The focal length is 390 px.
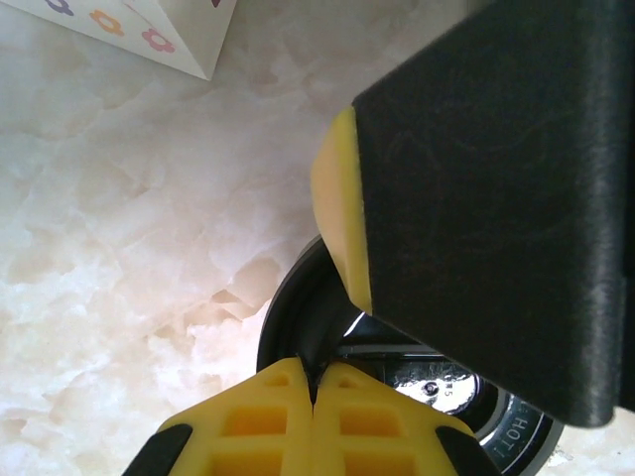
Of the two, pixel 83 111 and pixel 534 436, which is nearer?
pixel 534 436

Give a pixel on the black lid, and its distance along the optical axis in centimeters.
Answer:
(289, 317), 10.0 centimeters

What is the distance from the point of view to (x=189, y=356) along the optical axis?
0.697ft

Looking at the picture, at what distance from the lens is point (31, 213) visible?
197 mm

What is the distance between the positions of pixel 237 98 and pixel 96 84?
0.069 m

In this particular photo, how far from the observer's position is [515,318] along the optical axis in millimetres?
49

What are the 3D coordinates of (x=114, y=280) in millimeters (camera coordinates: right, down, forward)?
(-103, 20, 204)

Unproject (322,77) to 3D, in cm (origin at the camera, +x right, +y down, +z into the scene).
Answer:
(0.6, -8.4, 20.0)

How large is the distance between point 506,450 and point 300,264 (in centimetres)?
8.1

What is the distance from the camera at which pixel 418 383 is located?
10.5cm

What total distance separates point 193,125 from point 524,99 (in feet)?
0.592

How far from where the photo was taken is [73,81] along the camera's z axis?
0.624 ft

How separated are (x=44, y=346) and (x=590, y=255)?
0.800 ft

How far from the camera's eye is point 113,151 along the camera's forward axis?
196 millimetres

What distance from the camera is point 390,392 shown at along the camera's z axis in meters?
0.075

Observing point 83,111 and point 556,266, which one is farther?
point 83,111

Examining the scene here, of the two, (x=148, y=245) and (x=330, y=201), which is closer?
(x=330, y=201)

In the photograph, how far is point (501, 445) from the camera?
0.364 ft
